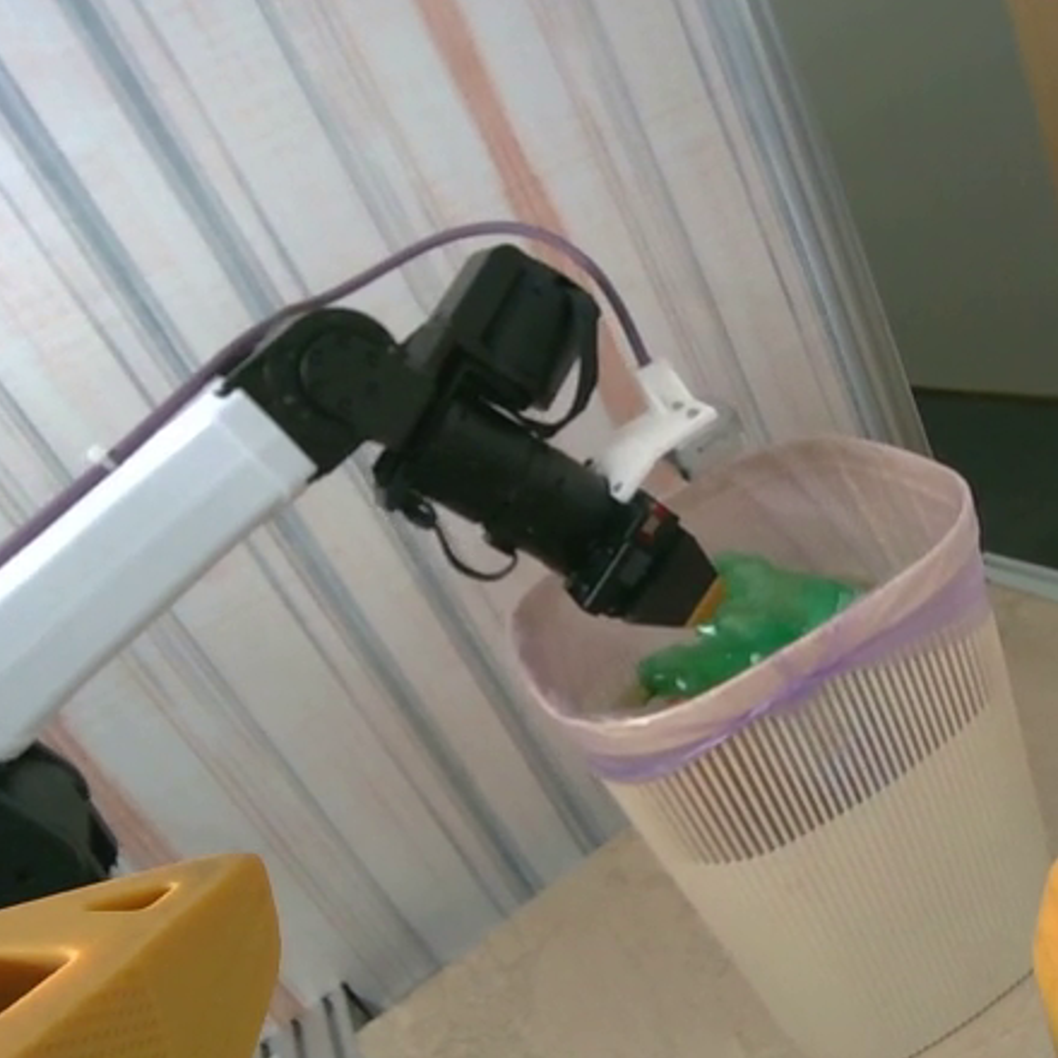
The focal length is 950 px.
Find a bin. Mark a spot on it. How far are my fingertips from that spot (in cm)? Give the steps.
Where the fingertips would meet: pixel (655, 900), depth ≈ 9.4 cm
Bin: pixel (845, 828), depth ≈ 45.5 cm
Forward = object depth - fingertip depth = 45.5 - 9.4 = 36.1 cm
Right of the fingertips ≈ 9.4 cm
Down from the fingertips ≈ 9.6 cm
Straight-line distance = √(forward² + right² + down²) = √(36.1² + 9.4² + 9.6²) = 38.5 cm
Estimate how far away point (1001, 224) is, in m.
2.633
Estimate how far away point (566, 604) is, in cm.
58.1
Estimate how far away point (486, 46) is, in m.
0.733
